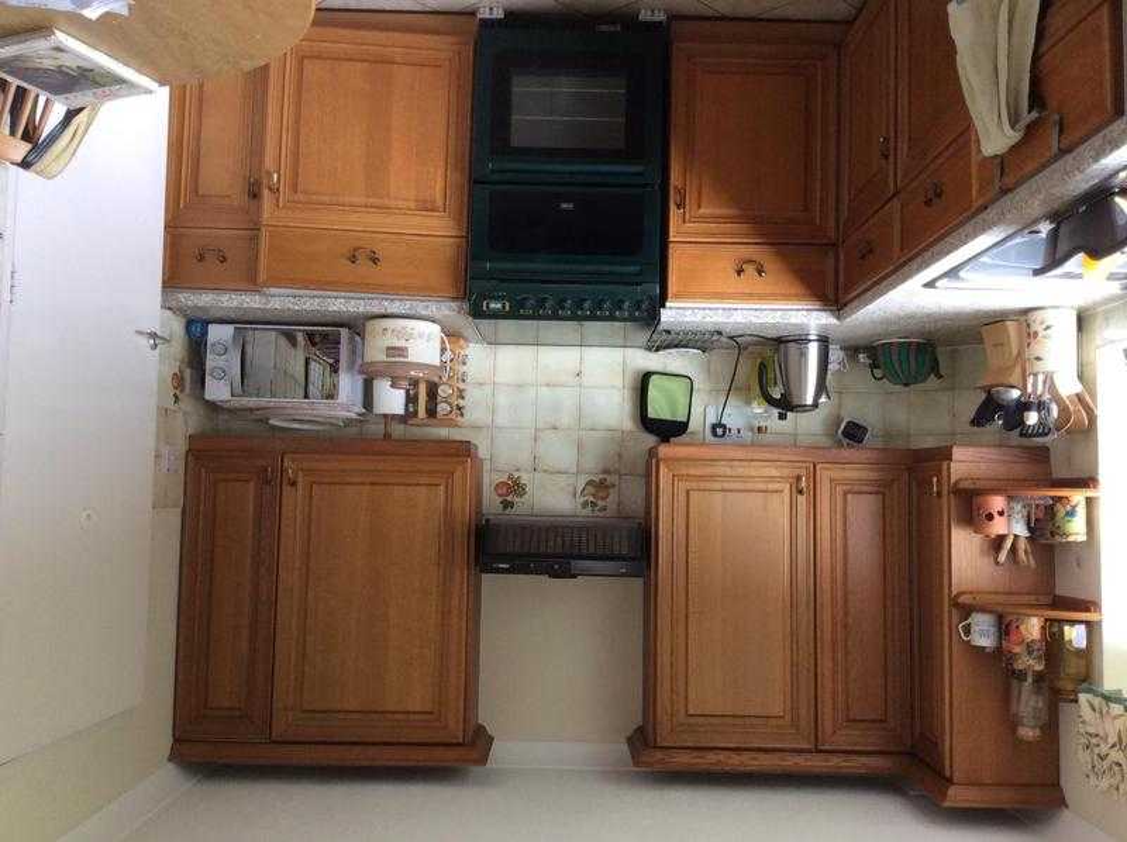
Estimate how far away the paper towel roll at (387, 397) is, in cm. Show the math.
Opposite edges: (389, 378), (389, 416)
Real size ≈ 11.7 cm
Apparent size = 416 - 378 = 38 px
Focal length ≈ 850 px
Distance = focal length · real size / apparent size = 850 · 11.7 / 38 = 261.7 cm
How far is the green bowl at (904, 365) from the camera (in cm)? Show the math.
Opposite edges: (868, 363), (940, 363)
Real size ≈ 22.1 cm
Apparent size = 940 - 868 = 72 px
Distance = focal length · real size / apparent size = 850 · 22.1 / 72 = 260.9 cm
